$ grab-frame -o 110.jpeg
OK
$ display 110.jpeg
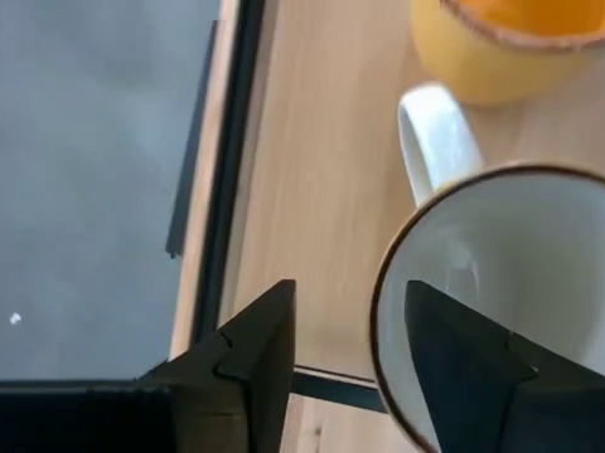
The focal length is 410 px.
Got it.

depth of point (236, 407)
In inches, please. 2.1 inches
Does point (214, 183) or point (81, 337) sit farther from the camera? point (81, 337)
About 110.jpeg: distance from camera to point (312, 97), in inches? 9.0 inches
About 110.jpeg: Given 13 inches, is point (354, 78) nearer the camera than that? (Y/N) Y
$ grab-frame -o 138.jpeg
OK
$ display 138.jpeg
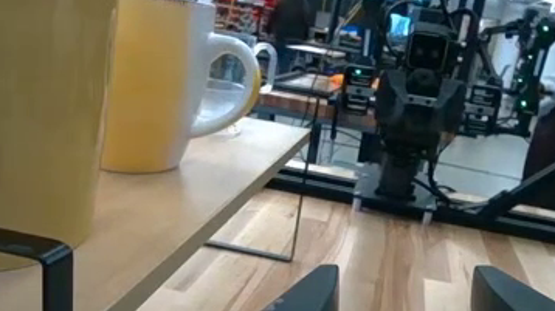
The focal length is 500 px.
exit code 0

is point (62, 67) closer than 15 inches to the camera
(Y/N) Y
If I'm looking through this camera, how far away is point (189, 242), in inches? 9.7 inches
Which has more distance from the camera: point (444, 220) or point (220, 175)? point (444, 220)
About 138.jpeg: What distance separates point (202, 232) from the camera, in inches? 10.2 inches
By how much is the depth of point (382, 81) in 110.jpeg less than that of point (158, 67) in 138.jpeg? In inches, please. 2.8 inches
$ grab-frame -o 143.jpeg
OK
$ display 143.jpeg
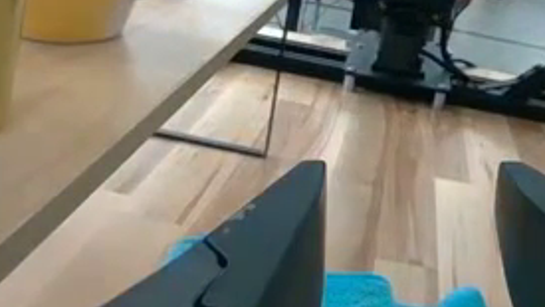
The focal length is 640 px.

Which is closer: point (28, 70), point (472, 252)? point (28, 70)
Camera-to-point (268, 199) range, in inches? 3.6 inches
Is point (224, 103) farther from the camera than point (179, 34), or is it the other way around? point (224, 103)
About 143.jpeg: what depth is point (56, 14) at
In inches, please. 11.8 inches
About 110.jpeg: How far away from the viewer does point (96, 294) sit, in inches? 53.1 inches
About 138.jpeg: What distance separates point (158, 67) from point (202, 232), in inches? 3.8 inches
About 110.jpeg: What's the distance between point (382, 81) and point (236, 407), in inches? 8.1 inches
